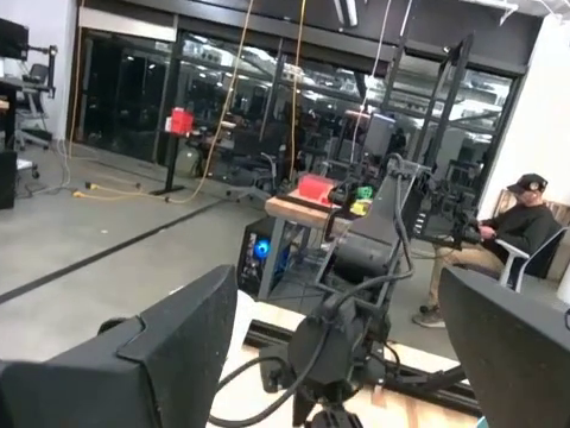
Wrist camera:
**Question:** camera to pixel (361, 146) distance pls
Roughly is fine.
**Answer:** It's about 334 cm away.

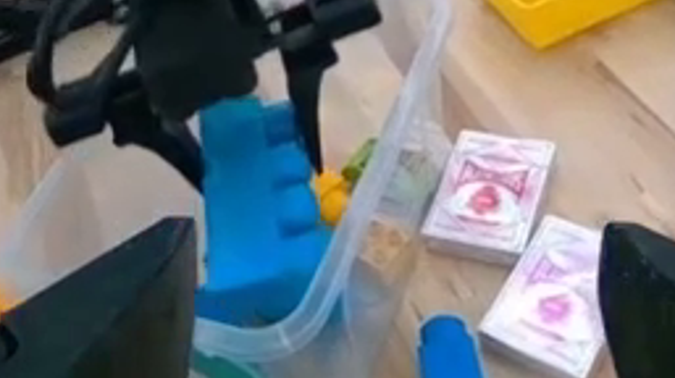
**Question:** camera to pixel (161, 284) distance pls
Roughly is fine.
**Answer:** It's about 9 cm away.

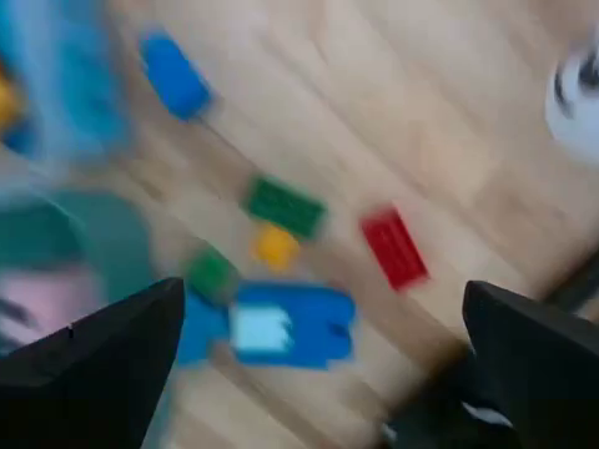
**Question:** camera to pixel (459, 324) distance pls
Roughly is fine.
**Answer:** It's about 36 cm away.

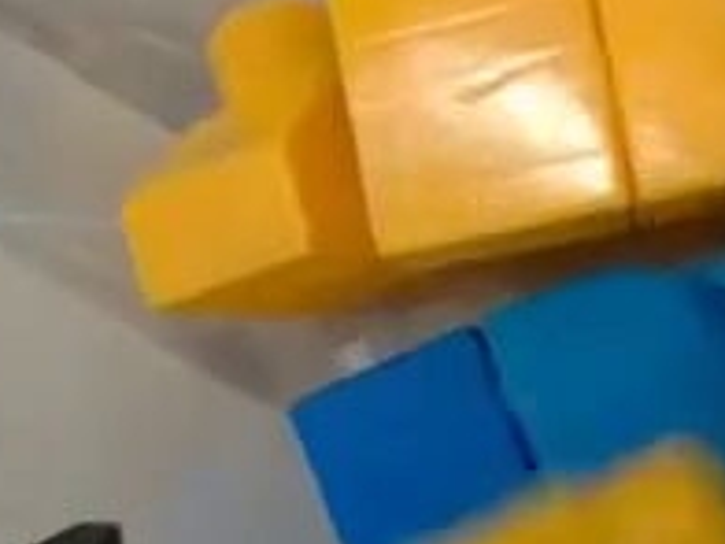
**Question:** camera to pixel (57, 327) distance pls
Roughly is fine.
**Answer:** It's about 28 cm away.

